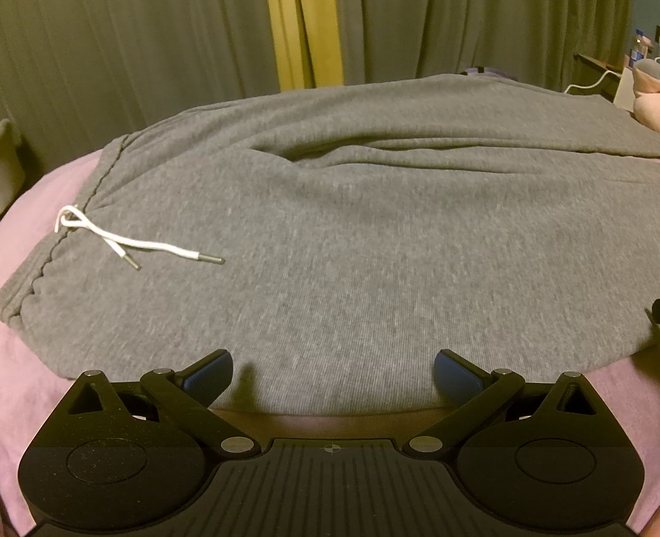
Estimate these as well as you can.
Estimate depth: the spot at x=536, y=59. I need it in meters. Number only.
0.923
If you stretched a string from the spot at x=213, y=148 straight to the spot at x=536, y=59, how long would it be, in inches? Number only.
55.3
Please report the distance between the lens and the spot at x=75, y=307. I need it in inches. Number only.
8.0
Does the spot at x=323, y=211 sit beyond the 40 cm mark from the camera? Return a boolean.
False
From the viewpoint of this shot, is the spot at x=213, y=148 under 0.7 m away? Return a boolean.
True
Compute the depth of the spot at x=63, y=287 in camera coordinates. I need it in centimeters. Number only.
21.4
